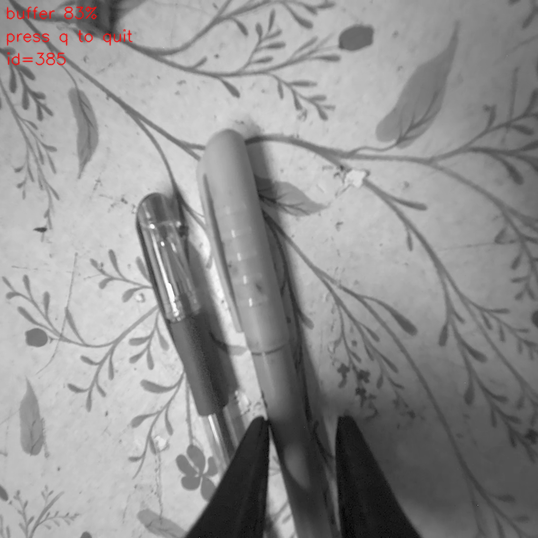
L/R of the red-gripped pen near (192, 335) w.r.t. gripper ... left
